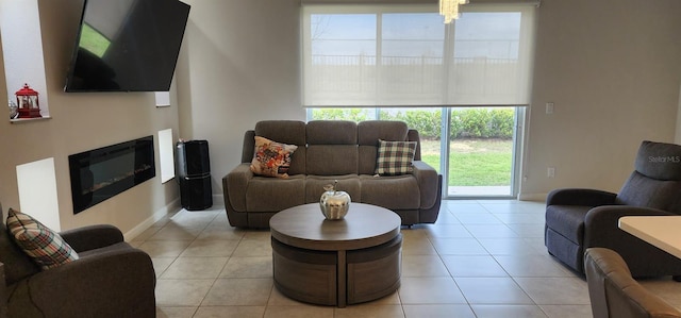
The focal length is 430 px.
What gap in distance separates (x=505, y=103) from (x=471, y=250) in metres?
2.18

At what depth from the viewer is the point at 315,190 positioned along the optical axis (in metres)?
4.04

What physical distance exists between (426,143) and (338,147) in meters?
1.27

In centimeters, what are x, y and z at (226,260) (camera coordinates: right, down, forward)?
(-92, 82, 343)

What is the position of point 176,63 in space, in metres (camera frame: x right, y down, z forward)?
(-1.73, -1.01, 4.48)

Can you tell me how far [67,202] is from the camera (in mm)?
3070

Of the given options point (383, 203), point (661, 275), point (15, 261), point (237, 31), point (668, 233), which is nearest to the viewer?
point (668, 233)

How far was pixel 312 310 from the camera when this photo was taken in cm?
265

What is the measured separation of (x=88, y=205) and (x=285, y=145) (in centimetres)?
190

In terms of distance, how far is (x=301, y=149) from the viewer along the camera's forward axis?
15.1ft

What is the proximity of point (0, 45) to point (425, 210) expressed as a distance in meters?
3.43

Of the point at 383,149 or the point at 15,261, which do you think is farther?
the point at 383,149

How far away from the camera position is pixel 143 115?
4.19m

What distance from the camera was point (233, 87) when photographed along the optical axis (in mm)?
5008

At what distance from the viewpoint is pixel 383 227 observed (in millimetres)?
2844

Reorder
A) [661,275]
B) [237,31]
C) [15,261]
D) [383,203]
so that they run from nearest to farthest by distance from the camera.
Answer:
[15,261], [661,275], [383,203], [237,31]

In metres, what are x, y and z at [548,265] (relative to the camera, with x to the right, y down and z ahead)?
(1.61, 0.82, 3.29)

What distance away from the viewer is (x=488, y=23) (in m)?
4.89

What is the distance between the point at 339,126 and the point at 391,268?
7.05 feet

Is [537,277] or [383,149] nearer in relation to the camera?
[537,277]

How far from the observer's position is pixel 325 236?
2.67m

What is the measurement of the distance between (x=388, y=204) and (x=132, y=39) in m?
2.66

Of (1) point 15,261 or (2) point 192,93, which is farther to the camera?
(2) point 192,93
